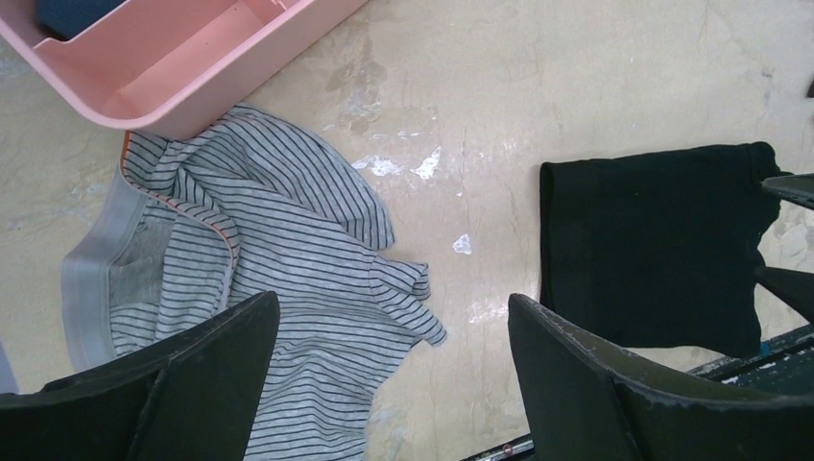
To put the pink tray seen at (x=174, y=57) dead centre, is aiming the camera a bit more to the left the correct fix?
Yes.
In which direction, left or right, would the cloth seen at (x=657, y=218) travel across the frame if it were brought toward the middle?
Left.
